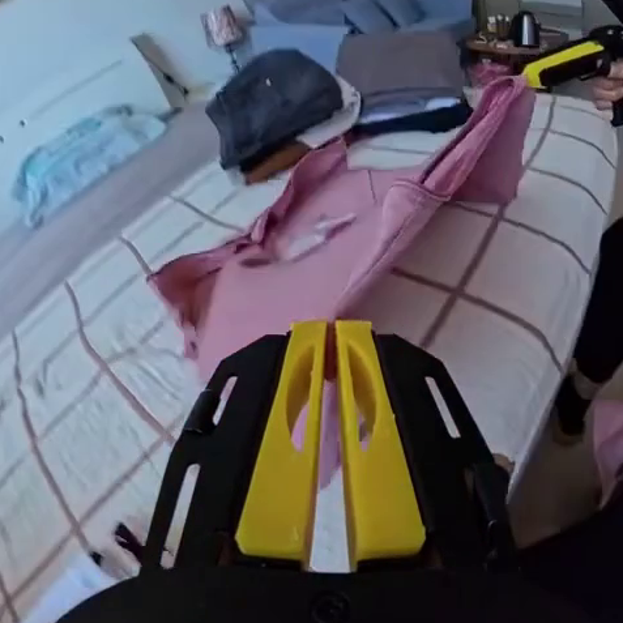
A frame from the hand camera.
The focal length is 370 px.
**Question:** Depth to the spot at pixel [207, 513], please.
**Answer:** Roughly 64 millimeters from the viewpoint.

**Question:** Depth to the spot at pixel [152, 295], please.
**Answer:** Roughly 697 millimeters from the viewpoint.

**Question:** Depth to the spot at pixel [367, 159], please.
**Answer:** Roughly 833 millimeters from the viewpoint.

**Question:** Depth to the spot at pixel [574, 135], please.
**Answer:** Roughly 681 millimeters from the viewpoint.

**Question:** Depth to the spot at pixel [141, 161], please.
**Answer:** Roughly 1463 millimeters from the viewpoint.

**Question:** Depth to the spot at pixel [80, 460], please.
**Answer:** Roughly 471 millimeters from the viewpoint.

